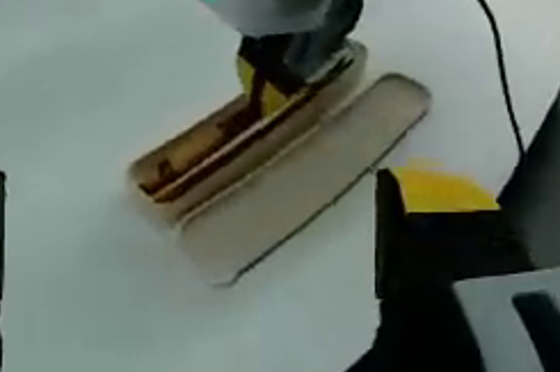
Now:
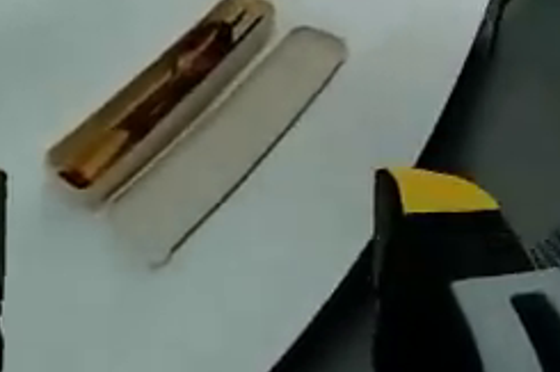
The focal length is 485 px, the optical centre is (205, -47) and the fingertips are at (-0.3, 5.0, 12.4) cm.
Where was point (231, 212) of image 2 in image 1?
[303, 244]
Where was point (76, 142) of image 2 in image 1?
[158, 159]
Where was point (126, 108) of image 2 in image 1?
[211, 132]
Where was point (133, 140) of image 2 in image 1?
[215, 164]
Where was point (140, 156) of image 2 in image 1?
[219, 181]
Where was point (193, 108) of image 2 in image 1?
[277, 141]
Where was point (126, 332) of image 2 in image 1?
[181, 347]
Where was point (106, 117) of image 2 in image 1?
[191, 139]
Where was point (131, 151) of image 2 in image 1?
[211, 175]
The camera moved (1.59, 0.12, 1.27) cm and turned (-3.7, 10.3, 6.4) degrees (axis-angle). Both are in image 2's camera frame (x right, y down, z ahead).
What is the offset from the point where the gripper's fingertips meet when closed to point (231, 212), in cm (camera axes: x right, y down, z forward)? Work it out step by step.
In image 1: (303, 244)
Lens distortion: too large to triangulate
Depth by eye ≈ 28.4 cm
Right of the camera ≈ 1.7 cm
Down from the camera ≈ 16.9 cm
Offset = (right, down, depth) - fingertips = (1.7, 16.9, 28.4) - (-0.3, 5.0, 12.4) = (2.0, 11.9, 16.0) cm
Between the fingers? no
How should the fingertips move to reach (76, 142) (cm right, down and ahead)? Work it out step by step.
In image 1: (158, 159)
Lens distortion: too large to triangulate
Depth by eye ≈ 32.6 cm
Right of the camera ≈ -9.4 cm
Down from the camera ≈ 13.8 cm
Offset = (right, down, depth) - fingertips = (-9.4, 13.8, 32.6) - (-0.3, 5.0, 12.4) = (-9.1, 8.8, 20.2) cm
Between the fingers? no
